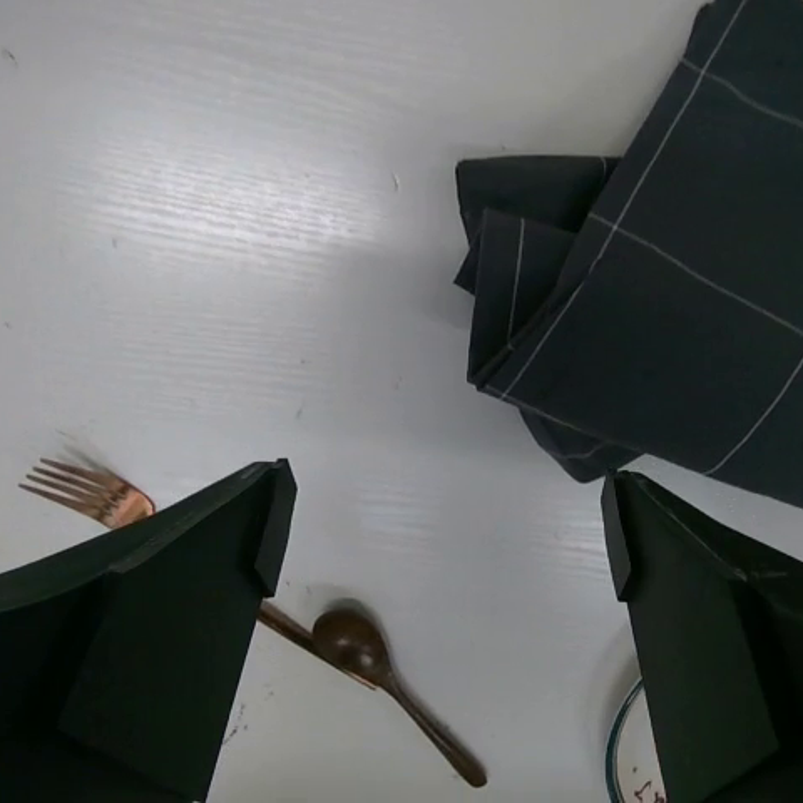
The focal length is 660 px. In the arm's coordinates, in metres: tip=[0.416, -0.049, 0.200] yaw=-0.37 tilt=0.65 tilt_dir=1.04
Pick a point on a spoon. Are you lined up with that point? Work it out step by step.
Spoon: pixel (348, 639)
Where the gripper would land if lowered straight down: (416, 351)
Gap right in the image ≈ -0.040 m
Gap up in the image ≈ -0.156 m
Image right, in the arm's axes = (cos(yaw), sin(yaw)) = (cos(-0.37), sin(-0.37)) = (0.932, -0.362)
Image up, in the arm's axes = (-sin(yaw), cos(yaw)) = (0.362, 0.932)
Move = gap right * image right + gap up * image up = -0.040 * (0.932, -0.362) + (-0.156) * (0.362, 0.932) = (-0.094, -0.131) m
Target = tip + move = (0.416, -0.049) + (-0.094, -0.131) = (0.322, -0.180) m
Distance to move = sqrt((-0.094)^2 + (-0.131)^2) = 0.161 m
Lined up (within 0.02 m)? 0.161 >= 0.02, so no
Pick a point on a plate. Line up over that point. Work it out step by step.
Plate: pixel (634, 778)
Where the gripper would land if lowered straight down: (416, 351)
Gap right in the image ≈ 0.136 m
Gap up in the image ≈ -0.282 m
Image right, in the arm's axes = (cos(yaw), sin(yaw)) = (cos(-0.37), sin(-0.37)) = (0.932, -0.362)
Image up, in the arm's axes = (-sin(yaw), cos(yaw)) = (0.362, 0.932)
Move = gap right * image right + gap up * image up = 0.136 * (0.932, -0.362) + (-0.282) * (0.362, 0.932) = (0.025, -0.312) m
Target = tip + move = (0.416, -0.049) + (0.025, -0.312) = (0.441, -0.361) m
Distance to move = sqrt(0.025^2 + (-0.312)^2) = 0.313 m
Lined up to begin with (within 0.02 m)? 0.313 >= 0.02, so no
